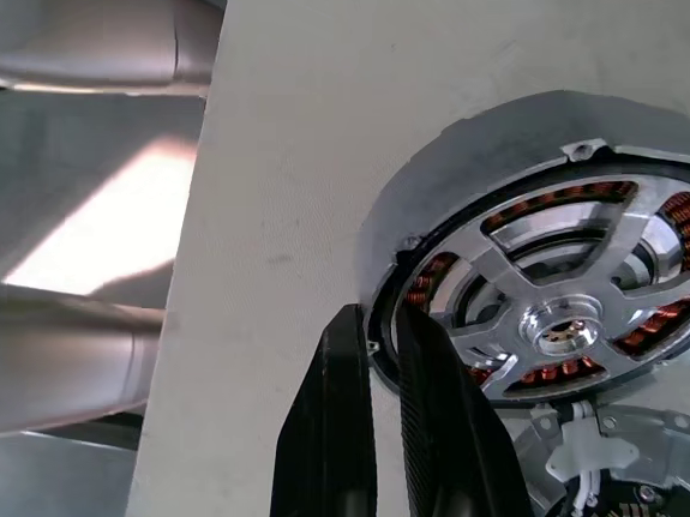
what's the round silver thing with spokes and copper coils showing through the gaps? it looks like part of an electric motor, with a spoked metal housing over copper windings.
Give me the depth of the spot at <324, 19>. 14.6 cm
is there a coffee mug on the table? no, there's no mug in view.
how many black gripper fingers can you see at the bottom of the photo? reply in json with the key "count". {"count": 2}
